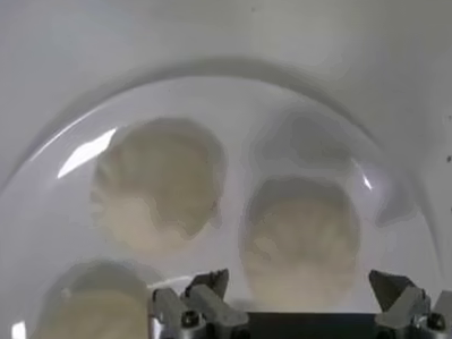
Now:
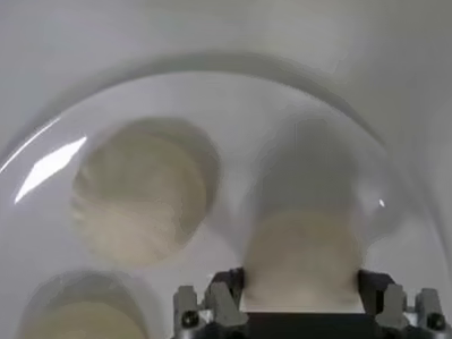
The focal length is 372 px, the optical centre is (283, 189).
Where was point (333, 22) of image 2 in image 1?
[329, 30]
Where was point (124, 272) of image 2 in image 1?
[136, 262]
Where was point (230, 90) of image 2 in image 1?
[235, 93]
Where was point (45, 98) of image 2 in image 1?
[63, 101]
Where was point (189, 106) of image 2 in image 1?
[197, 108]
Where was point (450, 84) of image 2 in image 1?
[437, 87]
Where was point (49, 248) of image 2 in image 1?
[67, 240]
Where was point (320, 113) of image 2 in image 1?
[317, 114]
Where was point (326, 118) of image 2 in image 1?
[323, 118]
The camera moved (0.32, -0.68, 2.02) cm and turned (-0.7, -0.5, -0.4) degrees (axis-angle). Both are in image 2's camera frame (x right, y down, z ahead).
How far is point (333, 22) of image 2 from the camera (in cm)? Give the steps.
In image 1: (329, 30)
Lens distortion: small
Corrected for the turn = (329, 30) rotated by (0.7, 0.5, 0.4) degrees = (334, 25)
Parallax in y = 25 - 22 = 3 px, too small to triangulate
Depth by eye ≈ 26.0 cm
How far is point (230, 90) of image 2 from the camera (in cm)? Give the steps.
In image 1: (235, 93)
Lens distortion: small
Corrected for the turn = (235, 93) rotated by (0.7, 0.5, 0.4) degrees = (239, 88)
Parallax in x = 239 - 230 = 9 px, too small to triangulate
Depth by eye ≈ 23.2 cm
